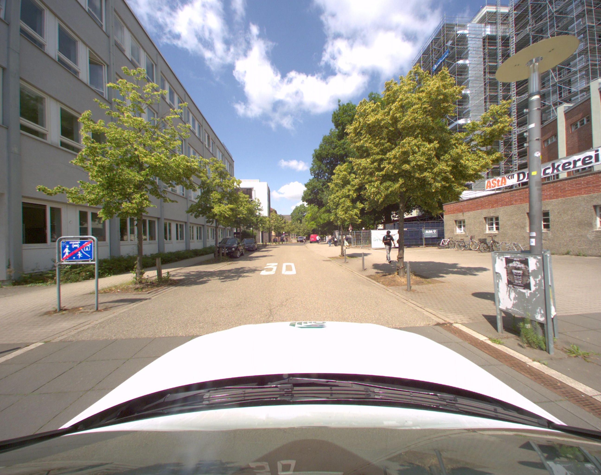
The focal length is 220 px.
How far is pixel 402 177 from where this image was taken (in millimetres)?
6682

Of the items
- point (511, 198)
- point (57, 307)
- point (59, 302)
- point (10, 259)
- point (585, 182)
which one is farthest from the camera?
point (511, 198)

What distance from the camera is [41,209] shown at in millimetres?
10401

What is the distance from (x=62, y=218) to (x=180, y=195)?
11316 mm

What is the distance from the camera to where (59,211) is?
997 cm

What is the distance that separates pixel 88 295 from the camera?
6204mm

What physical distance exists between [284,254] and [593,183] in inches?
729

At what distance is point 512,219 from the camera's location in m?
14.8

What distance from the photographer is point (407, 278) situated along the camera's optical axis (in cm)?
748

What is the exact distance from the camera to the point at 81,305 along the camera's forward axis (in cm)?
510

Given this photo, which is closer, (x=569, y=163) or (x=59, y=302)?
(x=59, y=302)

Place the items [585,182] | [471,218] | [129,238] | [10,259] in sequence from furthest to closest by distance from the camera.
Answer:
[471,218]
[129,238]
[585,182]
[10,259]

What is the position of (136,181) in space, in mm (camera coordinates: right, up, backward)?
(-4642, 1486, -6214)

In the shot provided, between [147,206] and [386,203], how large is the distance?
7.70 m

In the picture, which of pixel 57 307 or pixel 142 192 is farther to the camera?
pixel 142 192

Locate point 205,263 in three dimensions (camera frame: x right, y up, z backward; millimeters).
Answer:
(-6250, -1690, -14201)

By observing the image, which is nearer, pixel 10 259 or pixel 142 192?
pixel 142 192

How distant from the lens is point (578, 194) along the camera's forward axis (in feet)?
37.5

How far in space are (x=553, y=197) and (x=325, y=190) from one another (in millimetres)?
22939

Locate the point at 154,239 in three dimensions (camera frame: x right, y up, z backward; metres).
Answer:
(-11.09, -0.27, -16.60)

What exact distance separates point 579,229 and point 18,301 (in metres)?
22.0

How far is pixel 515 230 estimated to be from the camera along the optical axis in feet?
47.8

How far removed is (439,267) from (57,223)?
55.6 feet
